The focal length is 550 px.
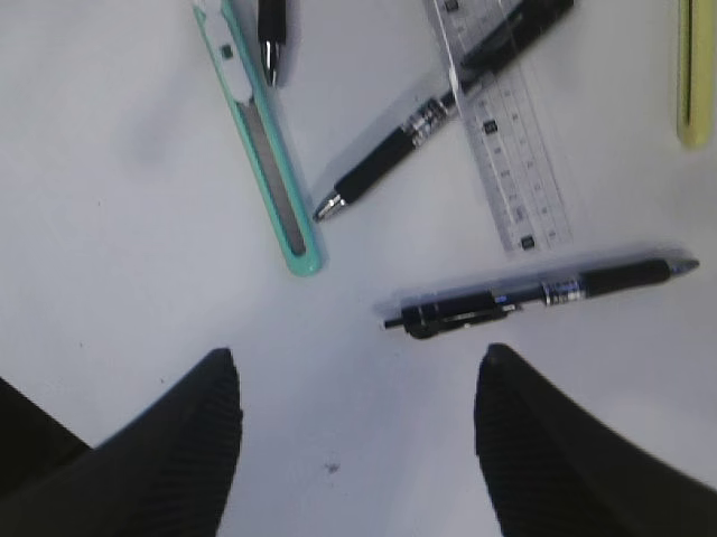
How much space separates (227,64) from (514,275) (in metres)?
0.16

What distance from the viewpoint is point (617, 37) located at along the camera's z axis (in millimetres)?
237

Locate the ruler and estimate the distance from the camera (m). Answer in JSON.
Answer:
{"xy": [506, 128], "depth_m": 0.235}

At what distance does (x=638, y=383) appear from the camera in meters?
0.28

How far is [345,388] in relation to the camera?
0.27 meters

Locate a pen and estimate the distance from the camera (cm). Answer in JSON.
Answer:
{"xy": [538, 293], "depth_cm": 25.3}

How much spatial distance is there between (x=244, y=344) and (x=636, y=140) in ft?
0.66

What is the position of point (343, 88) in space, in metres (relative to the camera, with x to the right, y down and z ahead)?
(-0.008, -0.068, 0.236)

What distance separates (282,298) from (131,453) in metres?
0.18

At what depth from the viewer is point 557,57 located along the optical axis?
0.779ft

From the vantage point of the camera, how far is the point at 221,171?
24.2 cm

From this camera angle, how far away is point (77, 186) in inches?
9.47

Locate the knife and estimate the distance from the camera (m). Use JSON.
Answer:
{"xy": [260, 147], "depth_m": 0.233}

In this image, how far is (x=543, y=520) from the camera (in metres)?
0.08

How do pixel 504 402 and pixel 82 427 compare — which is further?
pixel 82 427

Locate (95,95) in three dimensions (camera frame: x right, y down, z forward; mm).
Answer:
(-111, -64, 232)

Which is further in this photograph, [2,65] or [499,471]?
[2,65]

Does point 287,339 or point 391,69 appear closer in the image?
point 391,69

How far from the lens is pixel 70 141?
0.24 meters

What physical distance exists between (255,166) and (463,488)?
0.19 meters
